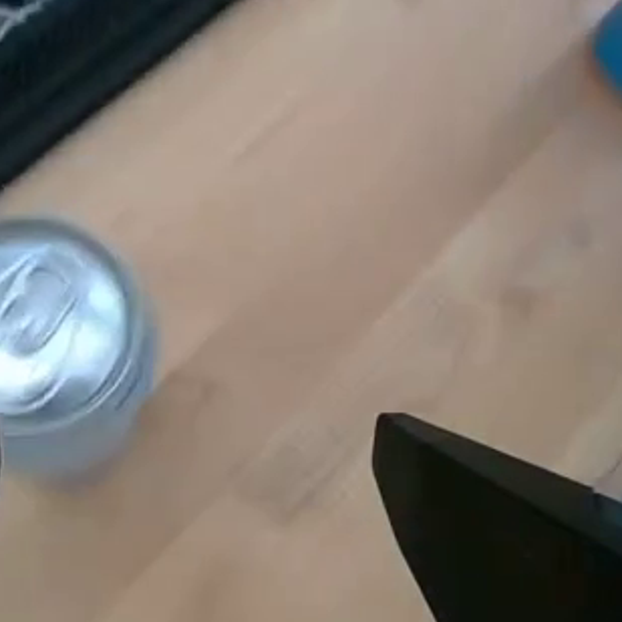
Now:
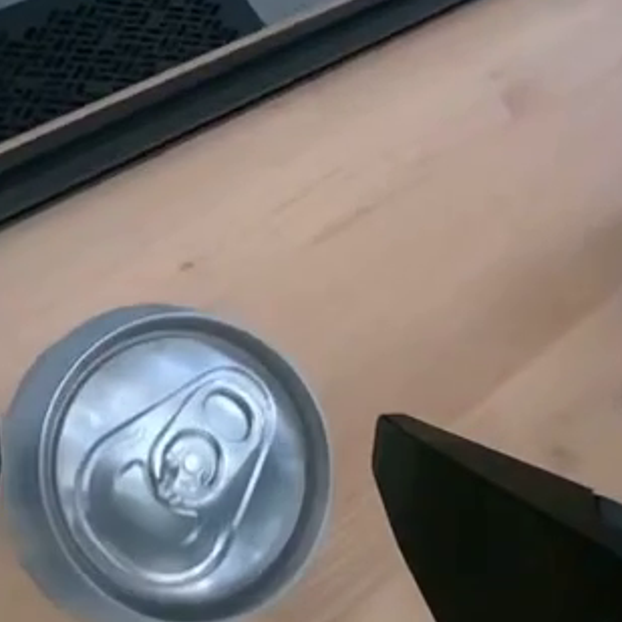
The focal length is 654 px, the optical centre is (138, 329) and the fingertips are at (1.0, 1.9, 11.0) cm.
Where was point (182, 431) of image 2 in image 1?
[13, 302]
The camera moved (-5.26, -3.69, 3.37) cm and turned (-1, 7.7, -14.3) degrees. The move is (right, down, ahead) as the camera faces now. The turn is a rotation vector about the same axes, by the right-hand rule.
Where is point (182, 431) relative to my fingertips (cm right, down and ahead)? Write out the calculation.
Match in image 1: (13, 302)
Lens distortion: small
With the camera's turn undone = (13, 302) rotated by (1, -7.7, 14.3) degrees = (-68, 247)
Disparity in x = -68 - 182 = -250 px
Pixels from centre = -68 - 138 = -206 px
Depth = (focal length * move right - pixels from centre * move ahead) / disparity = (654 * (-5.26) - (-206) * 3.37) / (-250) = (-3440.04 - (-694.22)) / (-250) = -2745.82 / (-250) = 11.0 cm
Right of the camera = (x - centre x) * depth / focal length = (182 - 138) * 11.0 / 654 = 0.7 cm
Down from the camera = (y - centre y) * depth / focal length = (431 - 329) * 11.0 / 654 = 1.7 cm
From the fingertips = (right, down, depth) - fingertips = (0.7, 1.7, 11.0) - (1.0, 1.9, 11.0) = (-0.3, -0.2, 0.0) cm
Between the fingers? yes
